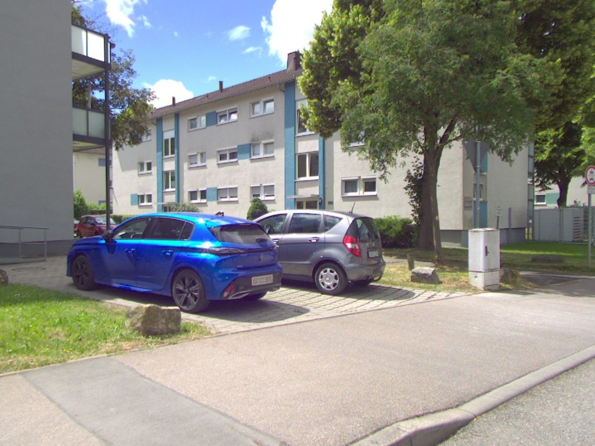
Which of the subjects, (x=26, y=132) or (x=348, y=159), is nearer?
(x=26, y=132)

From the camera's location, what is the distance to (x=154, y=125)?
38.6 m

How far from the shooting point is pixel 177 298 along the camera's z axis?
7.12 metres

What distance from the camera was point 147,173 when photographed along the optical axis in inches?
1546

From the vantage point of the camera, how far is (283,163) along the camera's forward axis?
98.2ft

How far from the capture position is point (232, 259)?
22.5 ft

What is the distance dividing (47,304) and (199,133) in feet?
96.7

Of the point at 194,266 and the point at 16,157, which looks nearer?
the point at 194,266

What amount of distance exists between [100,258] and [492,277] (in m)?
7.90

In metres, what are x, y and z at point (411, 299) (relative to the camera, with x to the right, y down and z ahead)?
(1.98, 1.31, 8.95)

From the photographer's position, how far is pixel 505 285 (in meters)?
11.0

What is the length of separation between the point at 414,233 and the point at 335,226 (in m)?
11.4

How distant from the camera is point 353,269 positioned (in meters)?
9.24

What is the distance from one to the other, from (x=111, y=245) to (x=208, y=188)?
2689 cm

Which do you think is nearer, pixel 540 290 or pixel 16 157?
pixel 540 290

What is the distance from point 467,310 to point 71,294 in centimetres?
639

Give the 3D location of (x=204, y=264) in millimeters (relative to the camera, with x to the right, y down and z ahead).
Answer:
(-1337, 572, 6794)

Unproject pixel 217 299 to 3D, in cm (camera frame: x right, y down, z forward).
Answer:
(-127, 117, 754)

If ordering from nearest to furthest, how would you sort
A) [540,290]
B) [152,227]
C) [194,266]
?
[194,266] < [152,227] < [540,290]

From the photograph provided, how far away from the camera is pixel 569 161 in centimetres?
3898

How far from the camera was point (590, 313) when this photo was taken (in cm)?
857

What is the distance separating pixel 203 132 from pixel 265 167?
686 centimetres

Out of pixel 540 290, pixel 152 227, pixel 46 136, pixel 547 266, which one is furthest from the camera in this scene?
pixel 547 266
